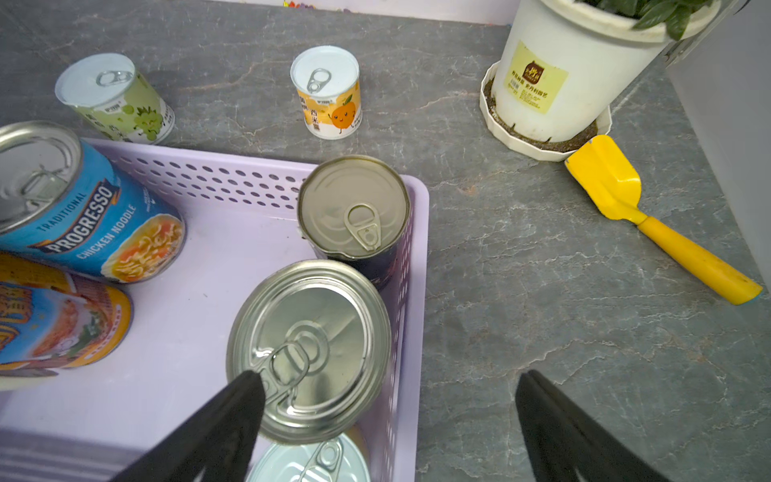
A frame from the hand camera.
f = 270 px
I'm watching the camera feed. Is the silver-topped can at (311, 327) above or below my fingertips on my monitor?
The silver-topped can at (311, 327) appears above the fingertips in the shot.
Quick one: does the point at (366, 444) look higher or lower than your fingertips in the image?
In the image, the point at (366, 444) appears lower than the fingertips.
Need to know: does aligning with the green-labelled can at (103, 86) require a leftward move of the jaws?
yes
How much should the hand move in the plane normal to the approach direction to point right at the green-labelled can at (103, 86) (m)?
Move the gripper 0.297 m to the left and 0.091 m up.
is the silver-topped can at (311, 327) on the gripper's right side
no
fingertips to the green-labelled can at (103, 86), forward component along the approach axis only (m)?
Around 0.248 m to go.
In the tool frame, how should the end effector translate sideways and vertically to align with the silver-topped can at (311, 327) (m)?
To line the gripper up with the silver-topped can at (311, 327) in its own frame, it should move 0.042 m to the left and 0.021 m down.
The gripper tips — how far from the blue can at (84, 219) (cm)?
24.4 cm.
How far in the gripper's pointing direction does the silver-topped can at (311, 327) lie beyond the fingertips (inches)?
Something like 1.9 in.
